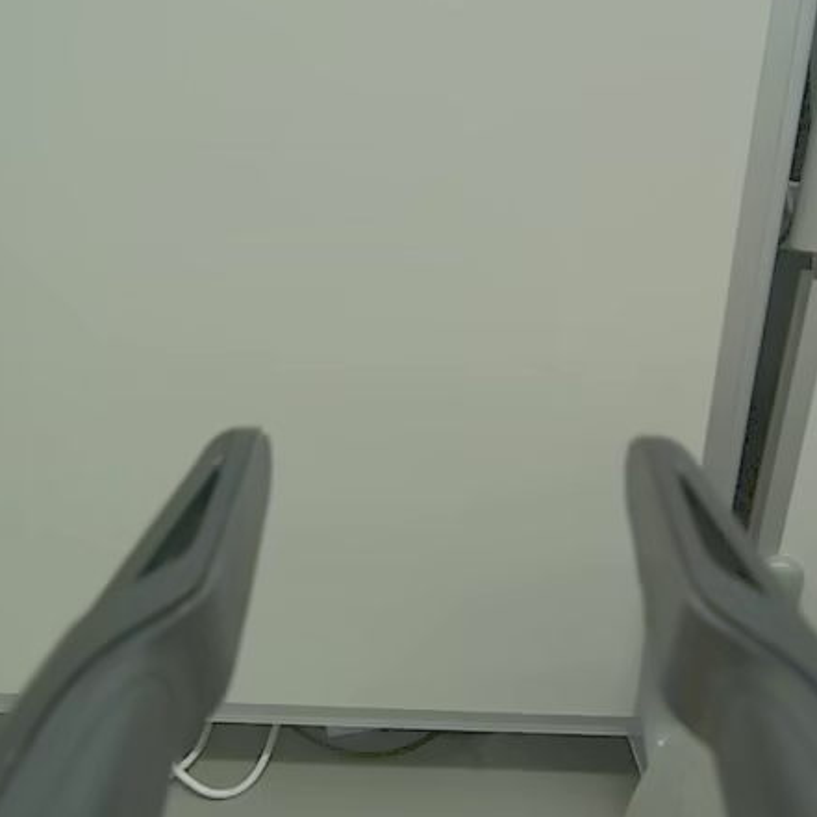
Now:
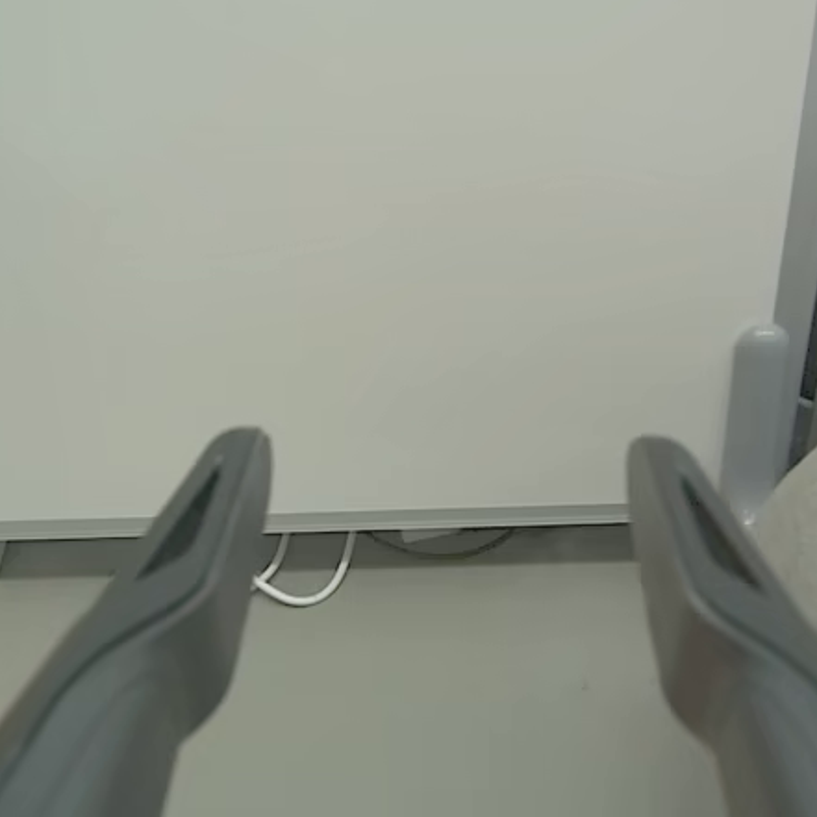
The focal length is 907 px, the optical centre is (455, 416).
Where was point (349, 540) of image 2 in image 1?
[271, 733]
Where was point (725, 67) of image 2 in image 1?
[649, 328]
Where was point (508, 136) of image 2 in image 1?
[455, 370]
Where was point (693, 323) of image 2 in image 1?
[615, 547]
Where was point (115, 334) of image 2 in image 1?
[68, 516]
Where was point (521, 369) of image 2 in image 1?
[453, 578]
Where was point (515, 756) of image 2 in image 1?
out of view
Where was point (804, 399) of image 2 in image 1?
hidden
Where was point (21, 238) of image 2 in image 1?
out of view
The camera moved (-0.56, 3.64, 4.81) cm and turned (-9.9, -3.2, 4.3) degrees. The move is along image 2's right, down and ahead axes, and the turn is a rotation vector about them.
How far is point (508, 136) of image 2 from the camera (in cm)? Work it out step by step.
Same point in image 1: (455, 370)
Lens distortion: small
Corrected for the turn = (455, 370) rotated by (9.9, 3.2, -4.3) degrees = (497, 208)
Shift in y = 208 - 136 = 72 px
Pixels from centre = 208 - 416 = -208 px
Depth = (focal length * move down - pixels from centre * move ahead) / shift = (907 * 3.64 - (-208) * 4.81) / 72 = (3301.48 - (-1000.48)) / 72 = 4301.96 / 72 = 59.7 cm
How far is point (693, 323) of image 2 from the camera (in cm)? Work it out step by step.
Same point in image 1: (615, 547)
Lens distortion: small
Corrected for the turn = (615, 547) rotated by (9.9, 3.2, -4.3) degrees = (670, 376)
Shift in y = 376 - 323 = 53 px
Pixels from centre = 376 - 416 = -40 px
Depth = (focal length * move down - pixels from centre * move ahead) / shift = (907 * 3.64 - (-40) * 4.81) / 53 = (3301.48 - (-192.4)) / 53 = 3493.88 / 53 = 65.9 cm
